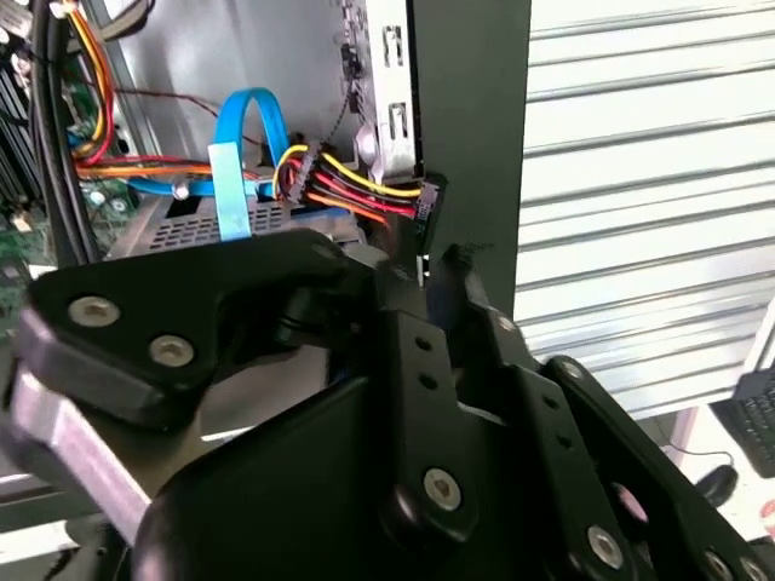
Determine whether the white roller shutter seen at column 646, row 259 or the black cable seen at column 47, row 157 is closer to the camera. The black cable.
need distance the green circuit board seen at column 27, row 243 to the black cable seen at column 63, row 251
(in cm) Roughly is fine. 9 cm.
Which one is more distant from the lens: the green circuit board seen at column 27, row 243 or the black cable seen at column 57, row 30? The green circuit board.
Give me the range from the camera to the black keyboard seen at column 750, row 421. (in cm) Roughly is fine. 69 cm.
